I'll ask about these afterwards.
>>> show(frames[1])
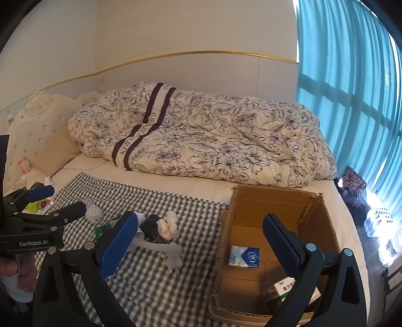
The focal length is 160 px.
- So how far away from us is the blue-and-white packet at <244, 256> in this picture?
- 30.9 centimetres.
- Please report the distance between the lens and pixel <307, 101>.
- About 102.1 centimetres.
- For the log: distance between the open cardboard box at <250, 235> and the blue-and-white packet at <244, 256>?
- Estimated: 8.0 centimetres.
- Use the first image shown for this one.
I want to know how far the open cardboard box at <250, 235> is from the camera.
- Its depth is about 37.8 centimetres.
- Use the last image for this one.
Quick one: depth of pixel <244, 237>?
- 37.4 centimetres from the camera.
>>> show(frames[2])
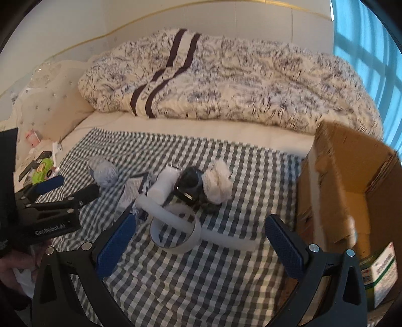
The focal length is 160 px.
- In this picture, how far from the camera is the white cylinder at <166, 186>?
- It's roughly 26.8 centimetres from the lens.
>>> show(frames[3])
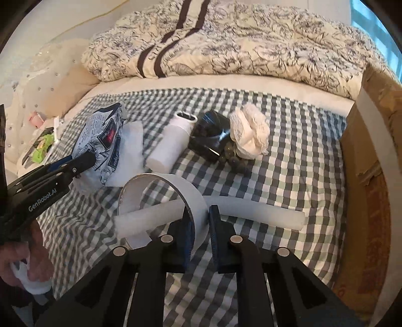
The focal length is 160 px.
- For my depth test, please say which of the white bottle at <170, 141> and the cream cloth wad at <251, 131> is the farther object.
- The white bottle is farther.
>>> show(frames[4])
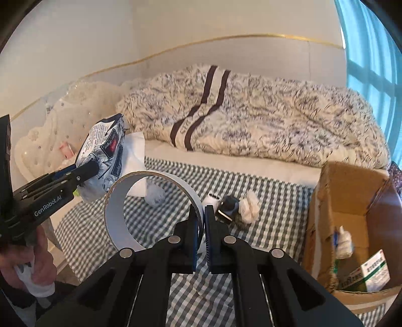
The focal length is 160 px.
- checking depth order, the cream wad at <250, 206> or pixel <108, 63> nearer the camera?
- The cream wad at <250, 206> is the nearer one.
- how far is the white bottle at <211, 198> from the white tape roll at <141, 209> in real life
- Estimated: 22.1 centimetres.
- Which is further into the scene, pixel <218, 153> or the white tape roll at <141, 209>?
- Pixel <218, 153> is the farther one.
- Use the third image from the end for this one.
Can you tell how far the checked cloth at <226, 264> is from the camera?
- It's about 20.2 centimetres away.
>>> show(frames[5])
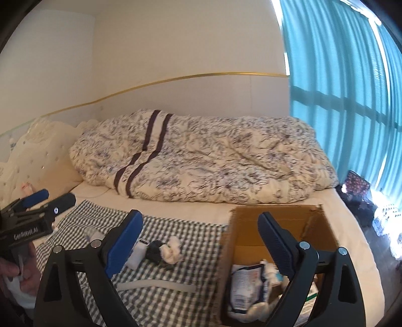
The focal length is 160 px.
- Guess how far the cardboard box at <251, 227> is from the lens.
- Depth: 35.0 centimetres.
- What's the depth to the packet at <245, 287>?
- About 22.0 centimetres from the camera.
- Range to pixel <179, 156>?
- 86.5 centimetres, roughly.
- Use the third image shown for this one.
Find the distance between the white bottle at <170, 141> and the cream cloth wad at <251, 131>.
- My estimate is 10.2 centimetres.
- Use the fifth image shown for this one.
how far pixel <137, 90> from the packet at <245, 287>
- Around 160.1 centimetres, point to point.
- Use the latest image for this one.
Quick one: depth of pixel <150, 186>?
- That's 65.2 centimetres.
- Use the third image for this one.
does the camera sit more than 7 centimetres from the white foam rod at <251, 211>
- yes
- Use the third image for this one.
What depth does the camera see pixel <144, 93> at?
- Approximately 37.3 centimetres.
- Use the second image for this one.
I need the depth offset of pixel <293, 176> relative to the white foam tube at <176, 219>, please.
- 4.4 centimetres more distance.
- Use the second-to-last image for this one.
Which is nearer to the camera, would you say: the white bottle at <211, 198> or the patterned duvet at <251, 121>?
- The white bottle sits closer.
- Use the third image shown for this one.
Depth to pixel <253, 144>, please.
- Estimated at 17.0 centimetres.
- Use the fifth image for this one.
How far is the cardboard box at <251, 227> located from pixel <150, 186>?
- Somewhere around 46.3 centimetres.
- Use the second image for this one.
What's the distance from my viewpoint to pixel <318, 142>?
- It's 17.1 centimetres away.
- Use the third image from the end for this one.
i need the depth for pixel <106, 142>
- 17.3 centimetres or so.
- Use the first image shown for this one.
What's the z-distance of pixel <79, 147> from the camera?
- It's about 79.8 centimetres away.
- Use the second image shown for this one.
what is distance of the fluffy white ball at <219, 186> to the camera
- The depth is 25.1 centimetres.
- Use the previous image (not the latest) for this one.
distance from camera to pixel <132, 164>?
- The depth is 21.9 centimetres.
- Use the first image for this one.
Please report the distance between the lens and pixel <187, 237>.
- I'd say 39.2 centimetres.
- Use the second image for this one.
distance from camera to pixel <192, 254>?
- It's roughly 21.9 centimetres from the lens.
